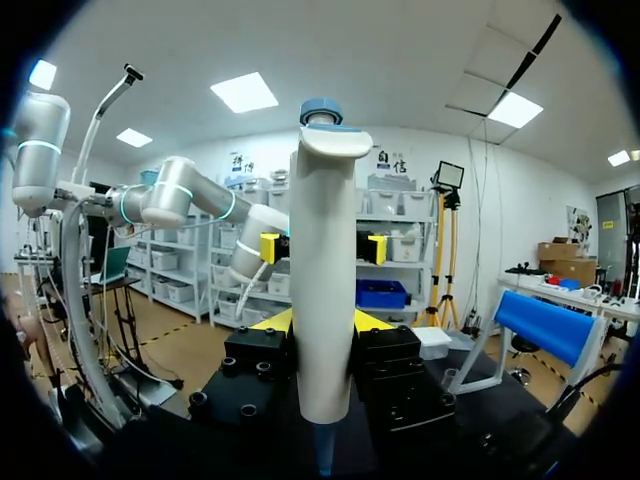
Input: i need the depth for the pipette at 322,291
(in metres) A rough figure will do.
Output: approximately 0.09 m
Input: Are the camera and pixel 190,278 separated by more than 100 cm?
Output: yes
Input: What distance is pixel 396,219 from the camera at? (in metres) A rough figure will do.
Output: approximately 1.83 m
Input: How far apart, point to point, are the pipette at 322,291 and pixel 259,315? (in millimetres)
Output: approximately 2153 mm
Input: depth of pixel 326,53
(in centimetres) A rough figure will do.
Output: approximately 129 cm
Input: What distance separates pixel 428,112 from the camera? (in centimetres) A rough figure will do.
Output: approximately 194 cm
